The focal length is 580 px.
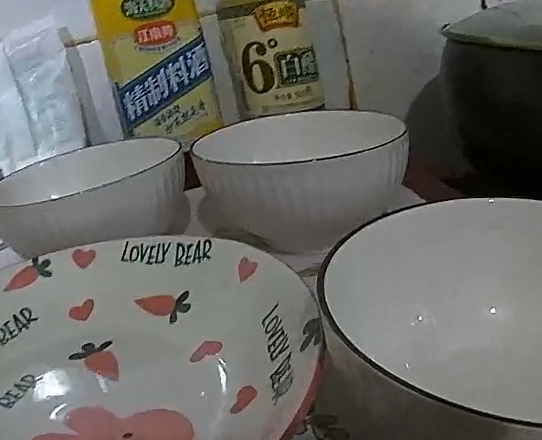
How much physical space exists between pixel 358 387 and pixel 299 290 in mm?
74

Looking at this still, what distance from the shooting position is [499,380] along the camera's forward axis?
180 millimetres

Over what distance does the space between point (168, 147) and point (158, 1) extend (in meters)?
0.122

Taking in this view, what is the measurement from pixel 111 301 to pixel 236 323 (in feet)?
0.231

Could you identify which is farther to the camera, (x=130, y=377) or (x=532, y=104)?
(x=532, y=104)

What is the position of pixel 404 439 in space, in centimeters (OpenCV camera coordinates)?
(3.1, 4.6, 12.1)

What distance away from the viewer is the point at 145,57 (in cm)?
40.7

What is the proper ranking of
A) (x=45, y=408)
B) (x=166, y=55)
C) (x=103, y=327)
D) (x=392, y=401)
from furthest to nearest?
(x=166, y=55)
(x=103, y=327)
(x=45, y=408)
(x=392, y=401)

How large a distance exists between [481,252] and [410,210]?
2.8 centimetres

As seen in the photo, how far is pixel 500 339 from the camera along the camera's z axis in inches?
7.39

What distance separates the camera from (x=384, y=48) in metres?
0.512

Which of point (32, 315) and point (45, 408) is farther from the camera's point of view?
point (32, 315)

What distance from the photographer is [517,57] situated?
0.310 metres

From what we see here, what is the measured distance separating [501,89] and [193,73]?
0.214 meters

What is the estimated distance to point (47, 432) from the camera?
187 mm

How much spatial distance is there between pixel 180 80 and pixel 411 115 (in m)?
0.226

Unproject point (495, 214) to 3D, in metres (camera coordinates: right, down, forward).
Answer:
(0.079, -0.005, 0.196)

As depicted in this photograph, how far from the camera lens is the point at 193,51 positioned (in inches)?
16.42

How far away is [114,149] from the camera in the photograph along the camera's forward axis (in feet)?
1.247

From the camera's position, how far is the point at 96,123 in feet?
1.533

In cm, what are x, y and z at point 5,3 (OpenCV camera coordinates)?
(-20.0, -18.7, 42.5)

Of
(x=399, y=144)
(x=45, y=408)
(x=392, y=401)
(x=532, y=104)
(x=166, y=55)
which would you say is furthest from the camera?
(x=166, y=55)

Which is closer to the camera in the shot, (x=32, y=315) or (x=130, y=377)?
(x=130, y=377)
